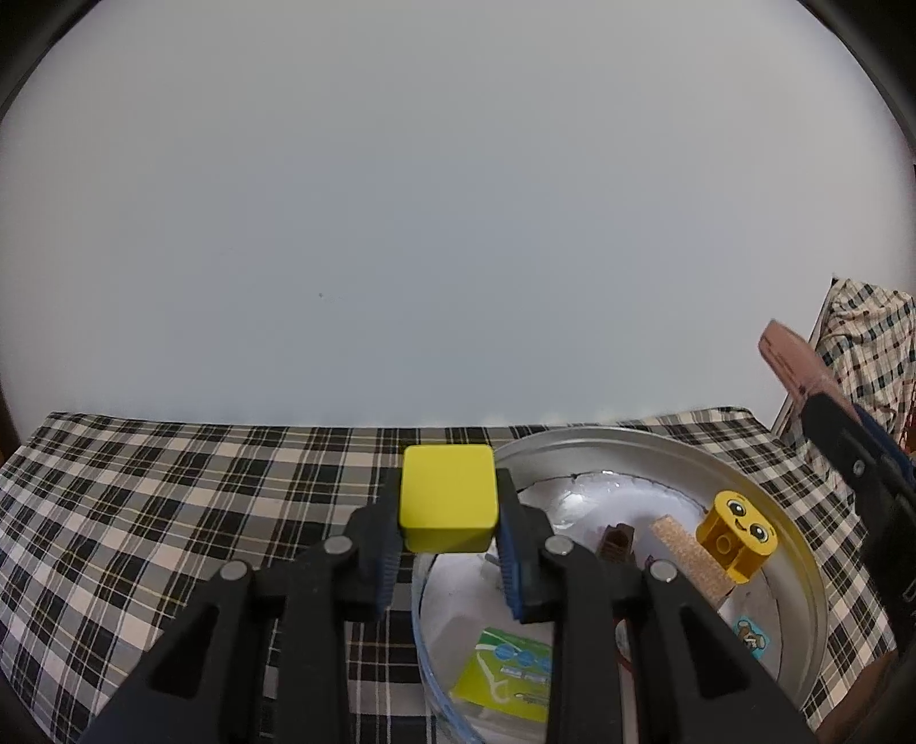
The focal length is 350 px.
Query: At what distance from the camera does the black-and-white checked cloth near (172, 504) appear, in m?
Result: 0.222 m
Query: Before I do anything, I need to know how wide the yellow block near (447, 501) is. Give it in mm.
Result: 30 mm
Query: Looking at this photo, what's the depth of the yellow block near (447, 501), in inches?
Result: 4.0 in
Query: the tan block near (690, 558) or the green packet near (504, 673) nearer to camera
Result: the green packet
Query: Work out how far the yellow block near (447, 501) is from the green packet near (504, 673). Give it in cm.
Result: 10.0 cm
